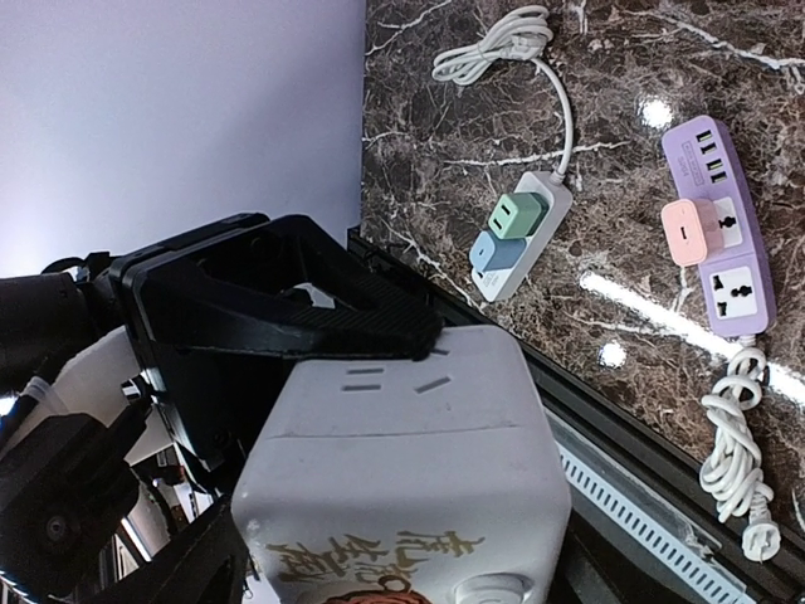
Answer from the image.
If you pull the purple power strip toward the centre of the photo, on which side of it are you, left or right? Left.
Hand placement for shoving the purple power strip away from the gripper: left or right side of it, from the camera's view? Left.
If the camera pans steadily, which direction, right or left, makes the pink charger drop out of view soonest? Left.
